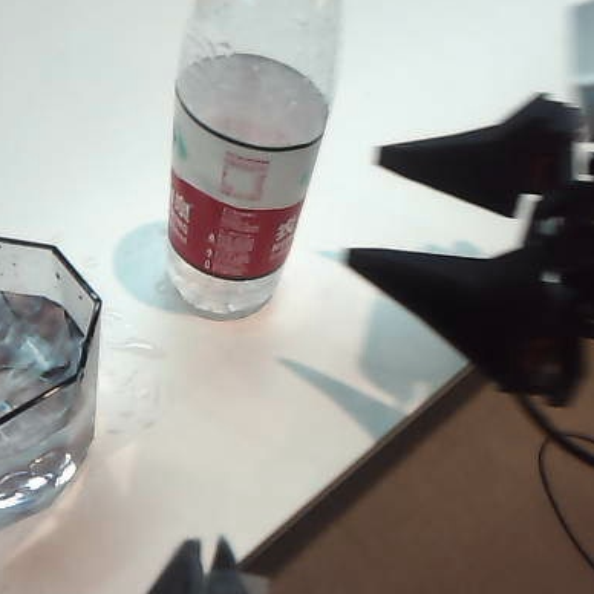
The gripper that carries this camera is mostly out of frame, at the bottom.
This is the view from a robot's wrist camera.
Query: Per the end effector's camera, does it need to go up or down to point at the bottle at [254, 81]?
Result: up
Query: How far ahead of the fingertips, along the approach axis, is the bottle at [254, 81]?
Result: 21.0 cm
